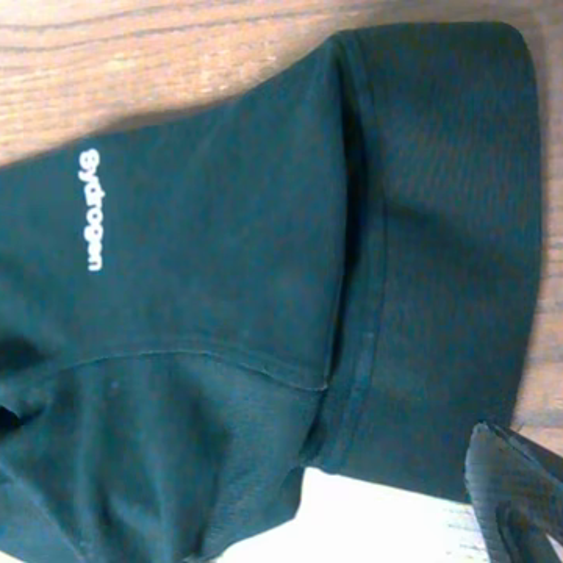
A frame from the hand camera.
Prompt: Where, right or left, would the logo be in a top-bottom flipped copy of the picture?
Response: Left.

Prompt: To keep a napkin apart from the logo, which side of the photo, left or right, should it be placed on?
Response: Right.

